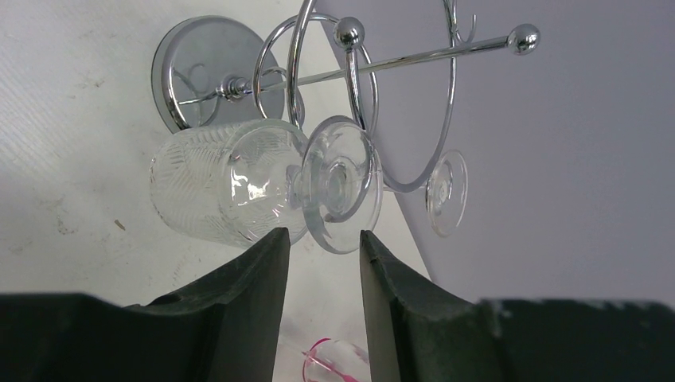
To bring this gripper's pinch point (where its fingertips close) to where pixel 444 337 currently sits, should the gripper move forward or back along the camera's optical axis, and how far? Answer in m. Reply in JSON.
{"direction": "back", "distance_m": 0.108}

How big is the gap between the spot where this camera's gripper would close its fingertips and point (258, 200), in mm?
32

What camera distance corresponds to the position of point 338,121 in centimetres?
14.3

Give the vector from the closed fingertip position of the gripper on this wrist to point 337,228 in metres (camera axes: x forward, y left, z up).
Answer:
(-0.003, -0.006, 0.003)

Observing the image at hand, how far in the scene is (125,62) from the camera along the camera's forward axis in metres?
0.31

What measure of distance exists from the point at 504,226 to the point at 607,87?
27.5 centimetres

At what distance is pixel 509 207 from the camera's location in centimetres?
53.1

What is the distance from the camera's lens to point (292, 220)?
159 millimetres

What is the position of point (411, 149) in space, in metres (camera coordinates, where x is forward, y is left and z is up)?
(0.561, -0.124, 0.075)

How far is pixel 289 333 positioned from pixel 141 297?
0.724 feet

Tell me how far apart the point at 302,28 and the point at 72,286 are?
11.59 inches

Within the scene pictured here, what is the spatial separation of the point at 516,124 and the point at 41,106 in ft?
1.59

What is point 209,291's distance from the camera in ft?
0.26

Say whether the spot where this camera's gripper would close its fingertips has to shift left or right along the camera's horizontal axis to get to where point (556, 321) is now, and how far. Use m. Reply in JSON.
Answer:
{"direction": "right", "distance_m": 0.026}

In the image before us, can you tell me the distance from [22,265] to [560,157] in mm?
560

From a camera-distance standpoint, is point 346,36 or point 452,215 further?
point 452,215

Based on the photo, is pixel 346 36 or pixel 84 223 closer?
pixel 346 36

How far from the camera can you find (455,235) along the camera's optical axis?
0.66 metres

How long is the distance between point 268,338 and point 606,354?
9.4 centimetres

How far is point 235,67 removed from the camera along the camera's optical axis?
36.3cm

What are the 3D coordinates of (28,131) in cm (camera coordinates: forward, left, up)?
(26.3, 23.8, 4.9)

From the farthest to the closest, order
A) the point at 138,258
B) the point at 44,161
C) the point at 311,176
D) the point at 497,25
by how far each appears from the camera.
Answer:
the point at 497,25 → the point at 138,258 → the point at 44,161 → the point at 311,176

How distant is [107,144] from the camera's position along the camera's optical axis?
30.2 centimetres

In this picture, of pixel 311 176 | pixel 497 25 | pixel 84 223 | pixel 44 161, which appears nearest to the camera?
pixel 311 176

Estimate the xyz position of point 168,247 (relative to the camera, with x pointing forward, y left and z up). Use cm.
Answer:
(35.1, 17.1, -5.3)

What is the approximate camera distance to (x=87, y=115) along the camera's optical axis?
0.949 feet
